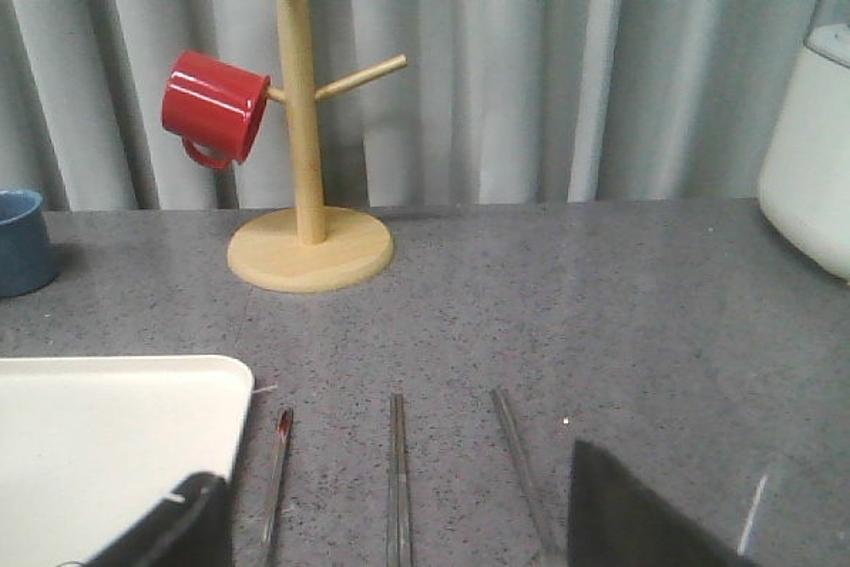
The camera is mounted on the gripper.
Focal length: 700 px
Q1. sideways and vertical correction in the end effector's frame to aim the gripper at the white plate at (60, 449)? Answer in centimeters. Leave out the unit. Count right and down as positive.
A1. -20.4, 14.8

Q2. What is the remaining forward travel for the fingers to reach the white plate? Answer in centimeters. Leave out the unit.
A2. 27.3

